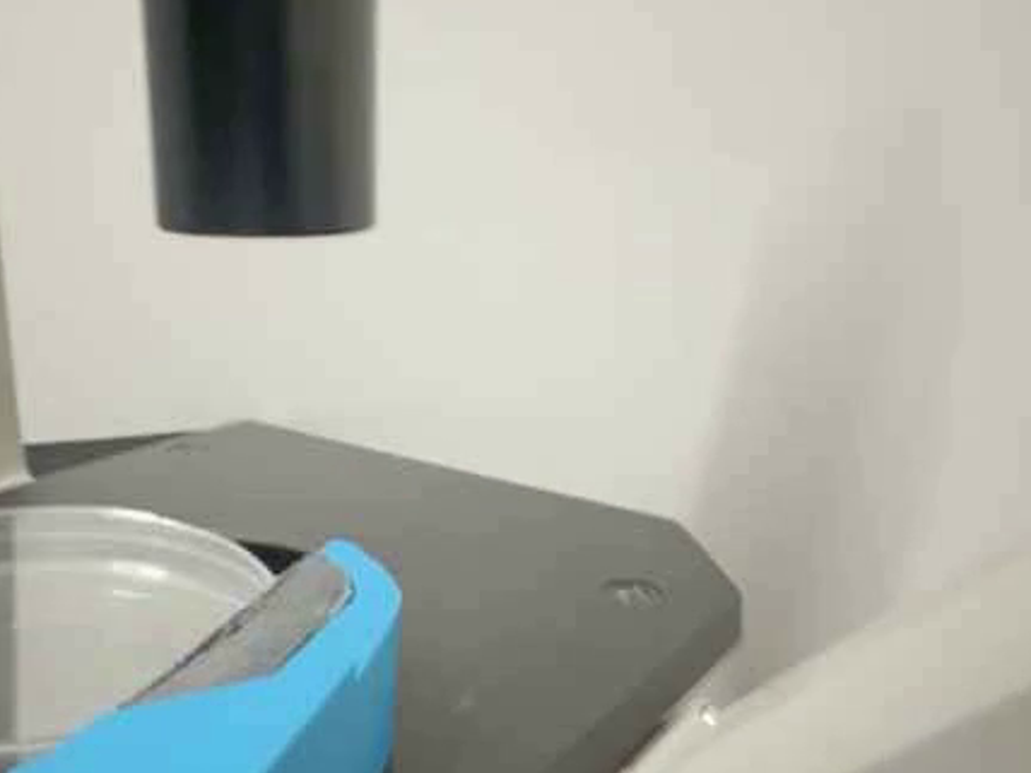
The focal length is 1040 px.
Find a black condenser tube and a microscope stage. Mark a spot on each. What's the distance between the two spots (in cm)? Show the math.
Black condenser tube: pixel (256, 54), depth ≈ 19.0 cm
Microscope stage: pixel (511, 593), depth ≈ 22.4 cm
Offset across the image ≈ 11.4 cm
Depth offset = 22.4 − 19.0 = 3.4 cm
Total distance = √(offset across the image² + depth offset²) = √(11.4² + 3.4²) = 11.9 cm
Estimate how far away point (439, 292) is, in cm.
44.5
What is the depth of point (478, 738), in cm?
17.2
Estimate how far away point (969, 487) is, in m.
0.345
